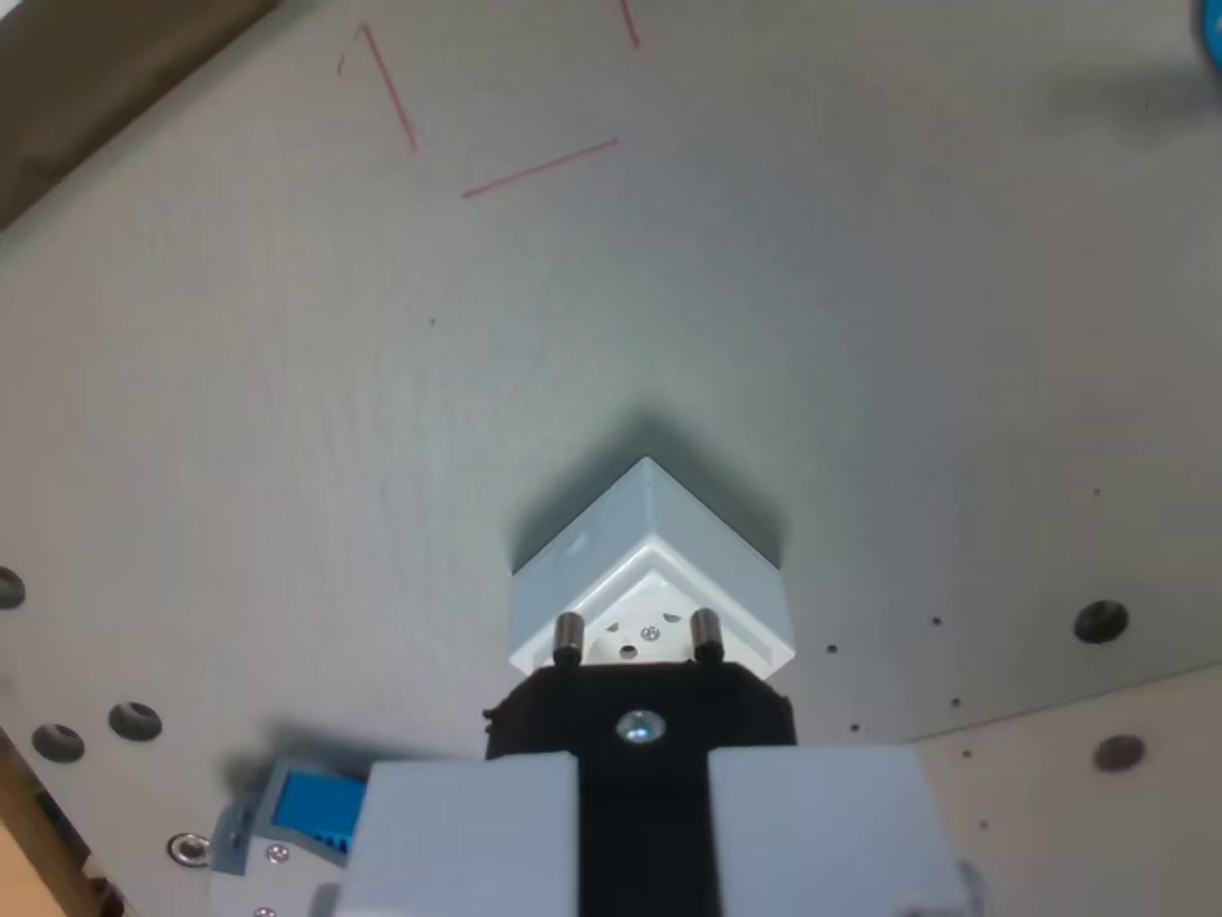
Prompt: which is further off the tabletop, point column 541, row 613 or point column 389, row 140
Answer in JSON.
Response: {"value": "point column 541, row 613"}

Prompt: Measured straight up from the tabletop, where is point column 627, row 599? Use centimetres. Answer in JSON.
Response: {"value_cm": 4.9}

